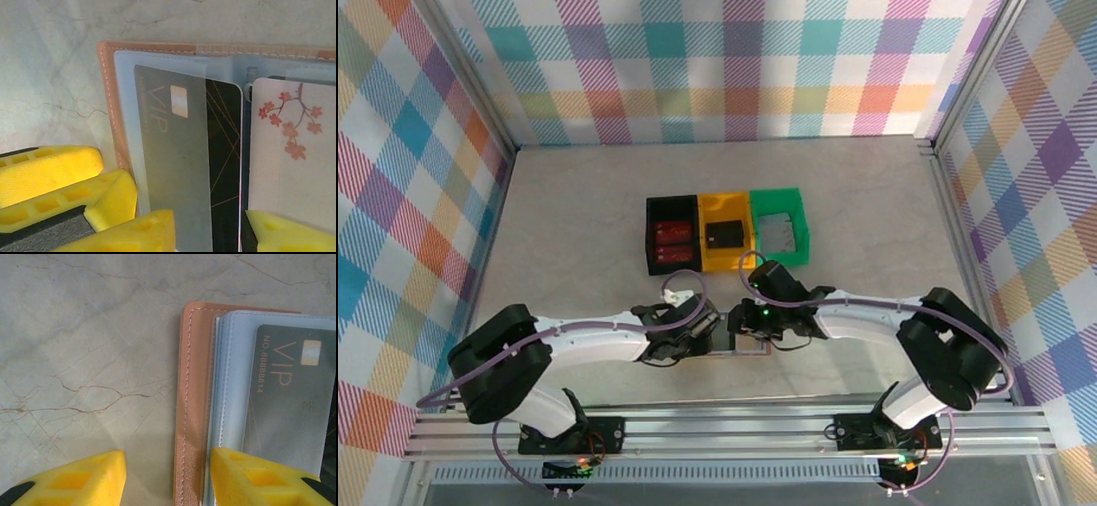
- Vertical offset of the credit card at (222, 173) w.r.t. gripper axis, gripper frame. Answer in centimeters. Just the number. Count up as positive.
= 0.6
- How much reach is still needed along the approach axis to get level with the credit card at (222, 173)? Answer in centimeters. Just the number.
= 1.8
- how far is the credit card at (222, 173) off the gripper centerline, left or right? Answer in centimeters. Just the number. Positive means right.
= 0.5
